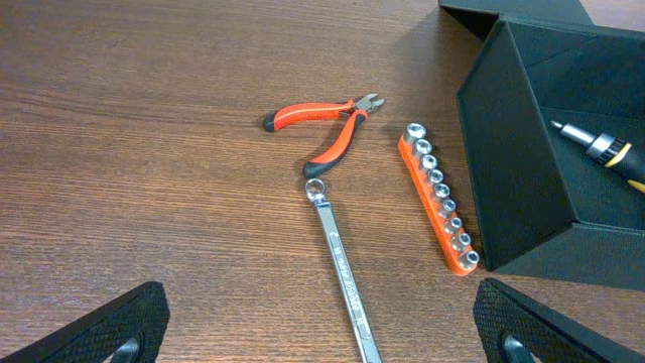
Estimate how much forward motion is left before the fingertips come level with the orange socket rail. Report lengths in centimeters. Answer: The approach-axis offset between the TCP and the orange socket rail is 13.8 cm.
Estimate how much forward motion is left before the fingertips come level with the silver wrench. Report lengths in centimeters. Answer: The approach-axis offset between the TCP and the silver wrench is 15.0 cm.
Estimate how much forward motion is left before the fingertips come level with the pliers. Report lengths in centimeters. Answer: The approach-axis offset between the TCP and the pliers is 20.4 cm.
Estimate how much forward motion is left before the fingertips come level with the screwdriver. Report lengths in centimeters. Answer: The approach-axis offset between the TCP and the screwdriver is 18.5 cm.
